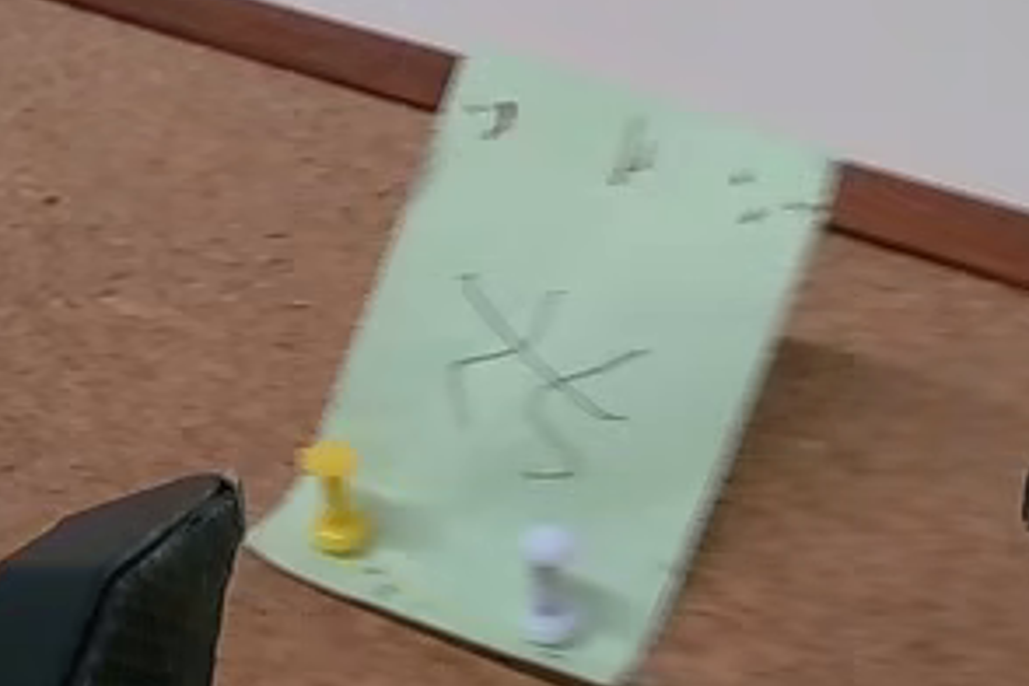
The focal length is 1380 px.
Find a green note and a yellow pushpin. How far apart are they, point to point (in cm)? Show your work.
Green note: pixel (572, 376), depth: about 17.1 cm
Yellow pushpin: pixel (334, 498), depth: about 16.4 cm
Offset in the image plane: about 3.2 cm
Depth offset = 17.1 - 16.4 = 0.7 cm
Distance = sqrt(offset in the image plane^2 + depth offset^2) = sqrt(3.2^2 + 0.7^2) = 3.3 cm
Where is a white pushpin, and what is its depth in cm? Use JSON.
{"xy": [551, 579], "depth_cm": 16.1}
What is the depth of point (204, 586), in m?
0.094
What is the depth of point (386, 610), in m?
0.160
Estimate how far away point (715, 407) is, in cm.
16.7
